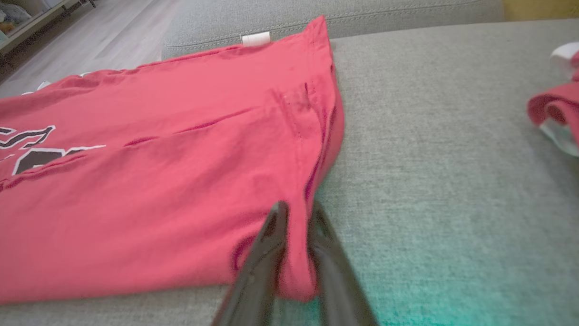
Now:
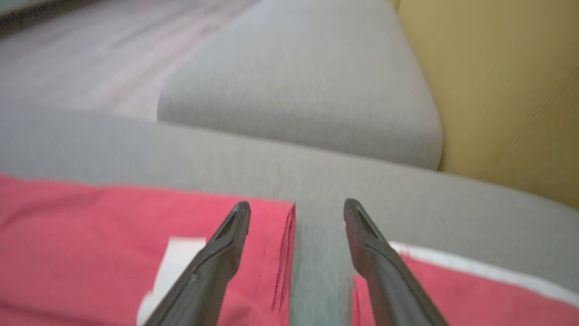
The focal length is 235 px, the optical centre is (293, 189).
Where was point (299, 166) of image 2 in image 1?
[360, 40]
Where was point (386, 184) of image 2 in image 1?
[481, 31]
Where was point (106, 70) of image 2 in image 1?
hidden
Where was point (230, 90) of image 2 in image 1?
[236, 15]
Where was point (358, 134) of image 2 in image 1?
[404, 17]
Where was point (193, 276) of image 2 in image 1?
on the gripper
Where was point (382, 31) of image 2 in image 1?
out of view
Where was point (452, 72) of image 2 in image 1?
out of view
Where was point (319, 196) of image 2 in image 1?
[406, 55]
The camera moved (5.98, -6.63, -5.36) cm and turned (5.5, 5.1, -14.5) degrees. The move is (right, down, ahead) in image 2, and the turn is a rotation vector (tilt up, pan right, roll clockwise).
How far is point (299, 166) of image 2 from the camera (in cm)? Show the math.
In image 1: (360, 40)
Lens distortion: small
Without the rotation = (360, 40) rotated by (-5.5, -5.1, 14.5) degrees = (365, 90)
Shift in y = 90 - 166 = -76 px
Pixels from centre = 90 - 189 = -99 px
Depth = (focal length * move down - pixels from centre * move ahead) / shift = (235 * (-6.63) - (-99) * (-5.36)) / (-76) = (-1558.05 - 530.64) / (-76) = -2088.69 / (-76) = 27.5 cm
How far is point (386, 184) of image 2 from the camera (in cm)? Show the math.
In image 1: (481, 31)
Lens distortion: too large to triangulate
Estimated depth: about 26.4 cm
